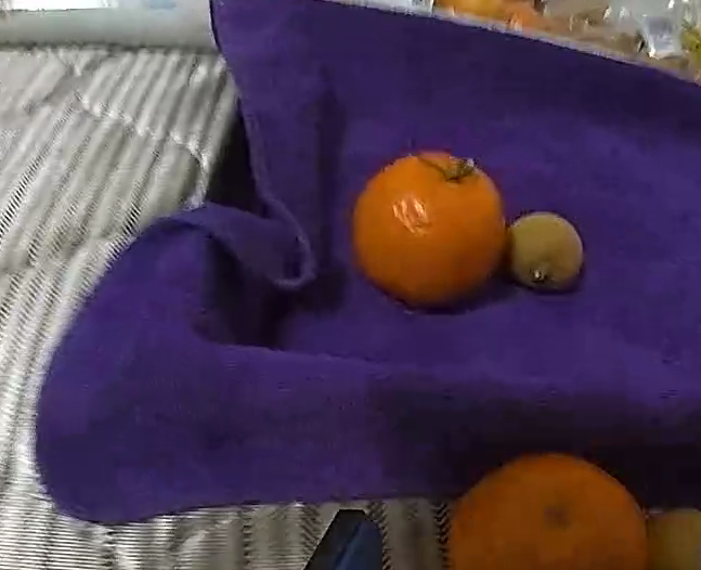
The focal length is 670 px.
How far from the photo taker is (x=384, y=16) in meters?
0.275

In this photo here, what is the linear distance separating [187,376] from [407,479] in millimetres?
54

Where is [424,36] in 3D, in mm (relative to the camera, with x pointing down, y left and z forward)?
(-109, -27, 278)

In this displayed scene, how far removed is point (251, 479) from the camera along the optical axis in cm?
14.2

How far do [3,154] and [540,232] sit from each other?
204mm

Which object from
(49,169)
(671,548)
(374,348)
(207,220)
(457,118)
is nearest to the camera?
(671,548)

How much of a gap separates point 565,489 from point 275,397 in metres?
0.060

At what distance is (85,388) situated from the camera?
0.133 metres

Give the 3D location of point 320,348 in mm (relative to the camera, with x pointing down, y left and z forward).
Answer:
(17, 8, 178)

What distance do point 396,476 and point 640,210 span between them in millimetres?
168

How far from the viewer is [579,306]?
0.203m

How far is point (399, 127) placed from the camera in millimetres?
265

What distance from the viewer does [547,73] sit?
0.934ft

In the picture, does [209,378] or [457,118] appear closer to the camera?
[209,378]

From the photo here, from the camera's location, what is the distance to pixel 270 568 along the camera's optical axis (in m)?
0.137

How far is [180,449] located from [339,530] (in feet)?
0.146

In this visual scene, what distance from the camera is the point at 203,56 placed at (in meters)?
0.303

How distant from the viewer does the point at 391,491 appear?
14.8 cm

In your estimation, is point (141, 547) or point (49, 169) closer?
point (141, 547)

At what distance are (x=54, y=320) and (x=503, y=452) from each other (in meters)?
0.131

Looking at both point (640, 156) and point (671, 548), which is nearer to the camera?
point (671, 548)

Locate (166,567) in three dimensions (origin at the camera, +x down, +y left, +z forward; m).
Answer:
(0.059, 0.044, 0.135)

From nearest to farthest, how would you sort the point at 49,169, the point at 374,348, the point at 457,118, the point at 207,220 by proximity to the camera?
1. the point at 207,220
2. the point at 374,348
3. the point at 49,169
4. the point at 457,118
